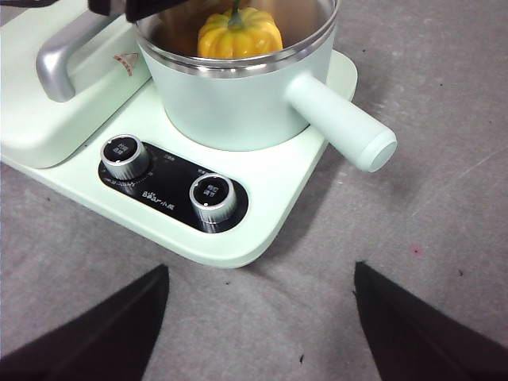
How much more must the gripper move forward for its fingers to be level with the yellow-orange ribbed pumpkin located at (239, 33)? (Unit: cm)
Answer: 23.2 centimetres along the approach axis.
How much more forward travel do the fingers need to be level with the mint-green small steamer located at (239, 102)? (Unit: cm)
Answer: The mint-green small steamer located at (239, 102) is 15.8 centimetres ahead.
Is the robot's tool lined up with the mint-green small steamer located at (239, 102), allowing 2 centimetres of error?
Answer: no
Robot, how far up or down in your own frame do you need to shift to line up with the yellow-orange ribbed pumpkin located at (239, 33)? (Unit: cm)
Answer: You need 8.5 centimetres up.
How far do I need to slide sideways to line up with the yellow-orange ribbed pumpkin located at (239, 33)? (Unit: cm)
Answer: Roughly 1.8 centimetres to the left for the yellow-orange ribbed pumpkin located at (239, 33).
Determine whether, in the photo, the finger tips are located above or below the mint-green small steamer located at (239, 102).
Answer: The finger tips appear below the mint-green small steamer located at (239, 102) in the photo.
